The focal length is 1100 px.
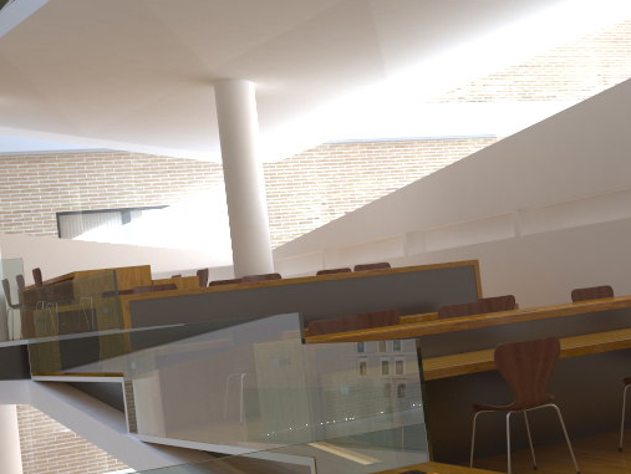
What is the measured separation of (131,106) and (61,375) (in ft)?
14.8

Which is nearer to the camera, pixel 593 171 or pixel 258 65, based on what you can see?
pixel 593 171

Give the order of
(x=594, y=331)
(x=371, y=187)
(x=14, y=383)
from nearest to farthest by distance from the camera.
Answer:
(x=594, y=331), (x=14, y=383), (x=371, y=187)

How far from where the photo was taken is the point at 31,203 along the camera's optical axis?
15.4 meters

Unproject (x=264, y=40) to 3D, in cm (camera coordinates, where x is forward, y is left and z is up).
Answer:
(1031, 47, 182)

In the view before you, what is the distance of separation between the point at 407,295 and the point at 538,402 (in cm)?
411

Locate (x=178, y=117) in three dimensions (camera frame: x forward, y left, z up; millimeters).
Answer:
(13990, 1701, 1492)

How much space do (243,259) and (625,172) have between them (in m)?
4.47

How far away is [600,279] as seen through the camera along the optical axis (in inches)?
367

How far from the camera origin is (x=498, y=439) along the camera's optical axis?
6245mm

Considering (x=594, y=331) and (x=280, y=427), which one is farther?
(x=594, y=331)

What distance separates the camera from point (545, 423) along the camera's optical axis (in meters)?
6.39

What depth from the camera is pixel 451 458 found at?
611cm

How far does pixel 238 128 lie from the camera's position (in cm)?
1191

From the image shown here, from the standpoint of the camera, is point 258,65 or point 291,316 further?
point 258,65

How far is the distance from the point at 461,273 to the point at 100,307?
309 centimetres

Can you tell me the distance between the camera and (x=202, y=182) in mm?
16413

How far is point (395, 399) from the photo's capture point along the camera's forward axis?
16.7 feet

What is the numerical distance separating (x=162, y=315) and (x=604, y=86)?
4.16 metres

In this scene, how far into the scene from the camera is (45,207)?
608 inches

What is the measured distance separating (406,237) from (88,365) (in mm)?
4516

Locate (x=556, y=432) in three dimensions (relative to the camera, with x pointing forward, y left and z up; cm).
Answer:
(642, -143, -115)

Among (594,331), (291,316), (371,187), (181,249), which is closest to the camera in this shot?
(291,316)
